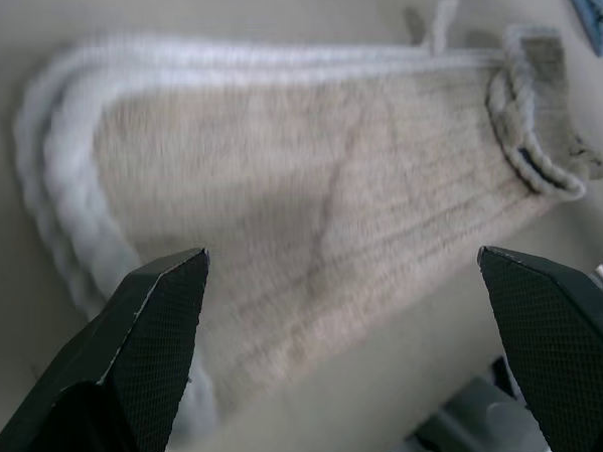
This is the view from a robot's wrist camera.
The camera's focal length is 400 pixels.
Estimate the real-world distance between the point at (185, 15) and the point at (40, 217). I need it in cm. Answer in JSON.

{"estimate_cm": 9.3}

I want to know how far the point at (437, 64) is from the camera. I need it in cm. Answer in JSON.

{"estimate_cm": 22.8}

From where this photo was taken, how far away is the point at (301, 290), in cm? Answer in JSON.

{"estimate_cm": 14.0}

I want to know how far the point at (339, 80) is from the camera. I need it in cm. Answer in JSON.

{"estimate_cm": 17.5}

